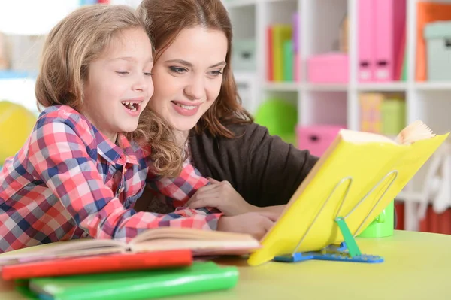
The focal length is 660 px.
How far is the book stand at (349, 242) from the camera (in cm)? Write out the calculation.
Endpoints: (273, 259), (384, 259)
True size ≈ 16.4 cm
Apparent size = 384 − 273 = 111 px
Depth = focal length × true size / apparent size = 660 × 16.4 / 111 = 97.5 cm
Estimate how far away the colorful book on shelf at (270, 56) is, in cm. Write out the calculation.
Endpoints: (270, 25), (270, 81)
True size ≈ 31.5 cm
Apparent size = 81 − 25 = 56 px
Depth = focal length × true size / apparent size = 660 × 31.5 / 56 = 371.2 cm
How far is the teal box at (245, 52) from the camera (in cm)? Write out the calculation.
Endpoints: (243, 38), (243, 70)
True size ≈ 19.2 cm
Apparent size = 70 − 38 = 32 px
Depth = focal length × true size / apparent size = 660 × 19.2 / 32 = 396.0 cm
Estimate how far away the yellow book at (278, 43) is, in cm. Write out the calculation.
Endpoints: (281, 23), (281, 81)
True size ≈ 32.2 cm
Apparent size = 81 − 23 = 58 px
Depth = focal length × true size / apparent size = 660 × 32.2 / 58 = 366.4 cm
